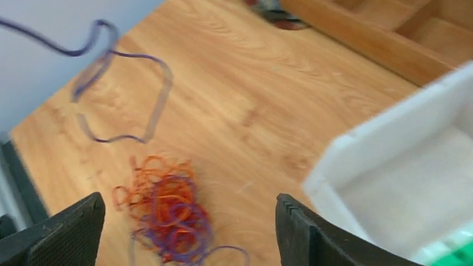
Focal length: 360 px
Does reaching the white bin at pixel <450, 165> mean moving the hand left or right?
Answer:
right
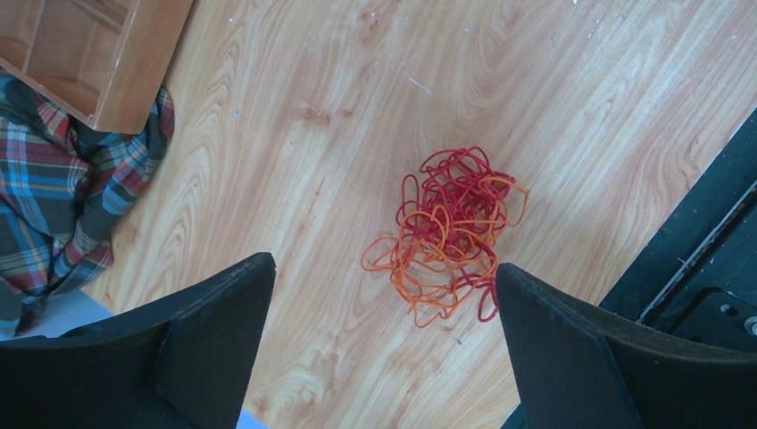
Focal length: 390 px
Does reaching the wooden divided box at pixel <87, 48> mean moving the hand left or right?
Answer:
left
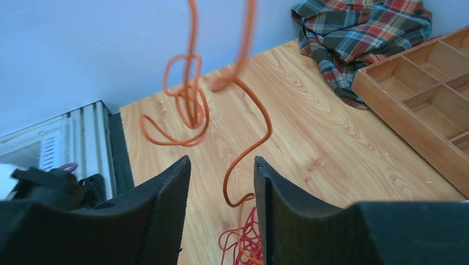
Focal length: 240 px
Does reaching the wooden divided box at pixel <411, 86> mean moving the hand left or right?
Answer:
right
